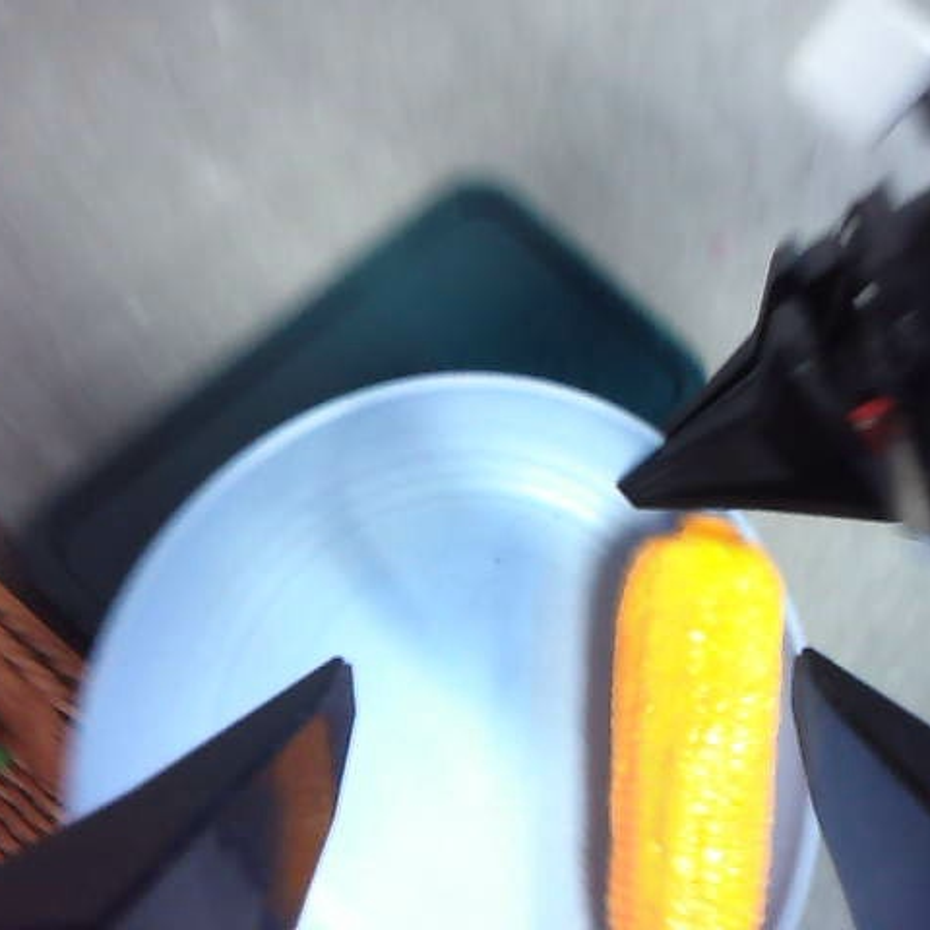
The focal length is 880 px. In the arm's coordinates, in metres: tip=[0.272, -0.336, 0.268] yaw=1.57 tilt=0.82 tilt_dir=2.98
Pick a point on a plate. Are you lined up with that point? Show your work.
Plate: at (431, 531)
Where the gripper would land if lowered straight down: (495, 788)
Offset right in the image ~ -0.024 m
Offset up in the image ~ 0.076 m
Image right, in the arm's axes = (cos(yaw), sin(yaw)) = (cos(1.57), sin(1.57)) = (0.001, 1.000)
Image up, in the arm's axes = (-sin(yaw), cos(yaw)) = (-1.000, 0.001)
Move = offset right * image right + offset up * image up = -0.024 * (0.001, 1.000) + 0.076 * (-1.000, 0.001) = (-0.076, -0.024) m
New position = tip + move = (0.272, -0.336) + (-0.076, -0.024) = (0.196, -0.360) m
Distance to move = sqrt((-0.076)**2 + (-0.024)**2) = 0.080 m
Lined up (within 0.02 m)? 0.080 >= 0.02, so no
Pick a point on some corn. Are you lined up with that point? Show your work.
Corn: at (702, 615)
Where the gripper would land if lowered straight down: (495, 788)
Offset right in the image ~ 0.054 m
Offset up in the image ~ 0.043 m
Image right, in the arm's axes = (cos(yaw), sin(yaw)) = (cos(1.57), sin(1.57)) = (0.001, 1.000)
Image up, in the arm's axes = (-sin(yaw), cos(yaw)) = (-1.000, 0.001)
Move = offset right * image right + offset up * image up = 0.054 * (0.001, 1.000) + 0.043 * (-1.000, 0.001) = (-0.043, 0.054) m
New position = tip + move = (0.272, -0.336) + (-0.043, 0.054) = (0.229, -0.282) m
Distance to move = sqrt((-0.043)**2 + 0.054**2) = 0.069 m
Lined up (within 0.02 m)? 0.069 >= 0.02, so no
